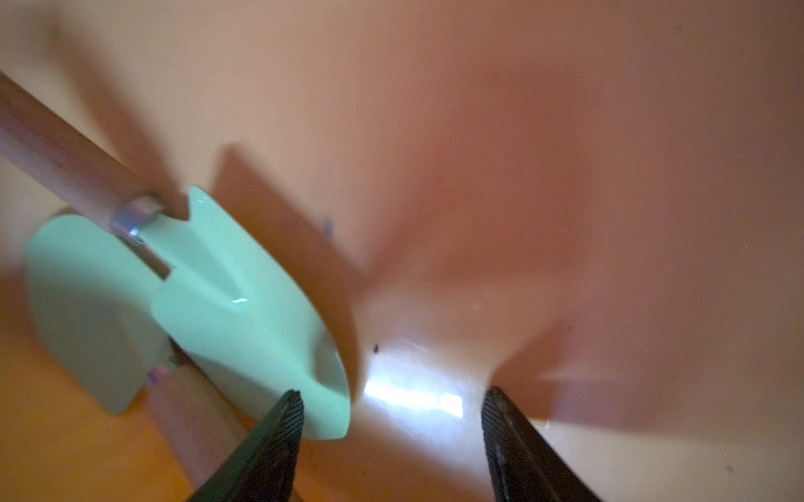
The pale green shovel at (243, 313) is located 68 mm from the end effector's fingertips.
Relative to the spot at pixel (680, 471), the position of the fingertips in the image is higher.
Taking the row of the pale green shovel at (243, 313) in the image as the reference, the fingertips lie below it.
